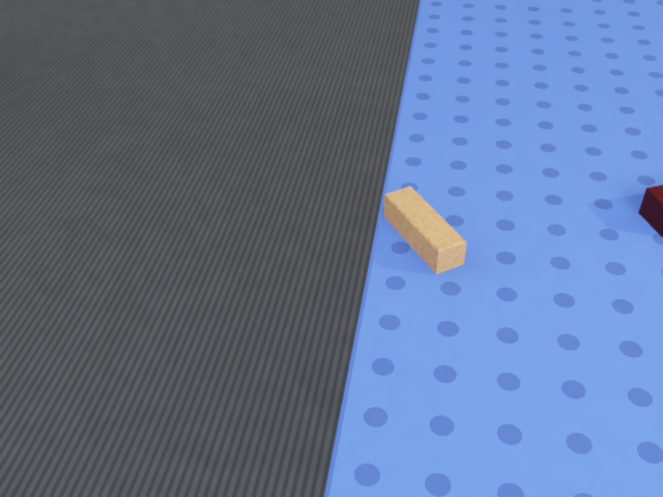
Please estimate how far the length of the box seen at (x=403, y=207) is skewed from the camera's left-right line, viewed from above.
64 deg
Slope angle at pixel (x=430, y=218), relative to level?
0 deg
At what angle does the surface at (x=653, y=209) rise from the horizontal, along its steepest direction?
90 deg
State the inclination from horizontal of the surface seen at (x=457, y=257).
90 deg
